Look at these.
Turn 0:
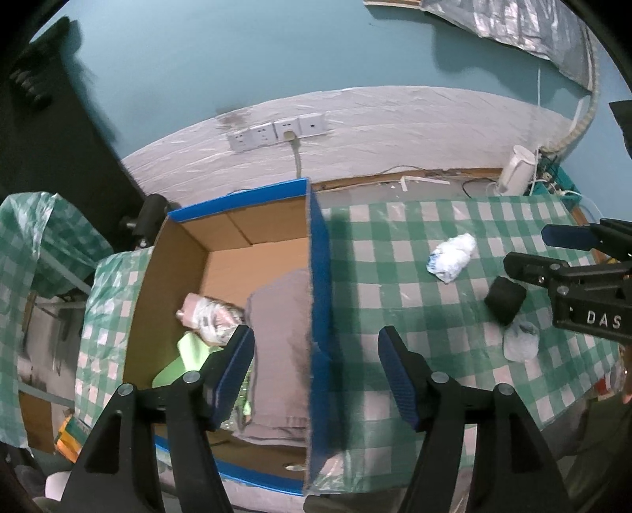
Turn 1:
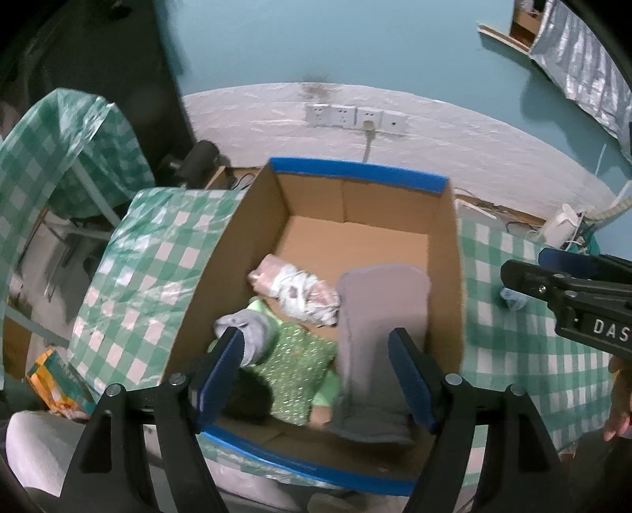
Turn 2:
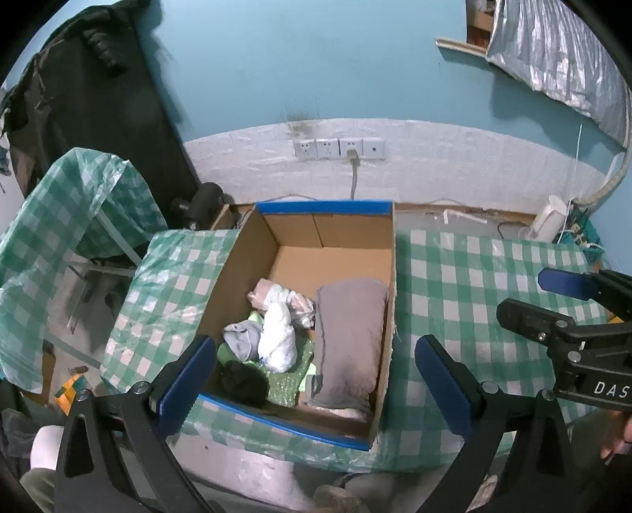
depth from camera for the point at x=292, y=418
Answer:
0.281m
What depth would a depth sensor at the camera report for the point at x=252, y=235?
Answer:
0.385m
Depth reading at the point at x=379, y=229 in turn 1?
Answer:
0.341m
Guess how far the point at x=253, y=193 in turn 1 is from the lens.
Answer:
0.267m
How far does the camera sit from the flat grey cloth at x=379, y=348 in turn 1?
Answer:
0.227m
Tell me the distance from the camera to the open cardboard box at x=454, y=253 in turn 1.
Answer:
0.198m
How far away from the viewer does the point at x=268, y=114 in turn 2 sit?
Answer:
0.737m
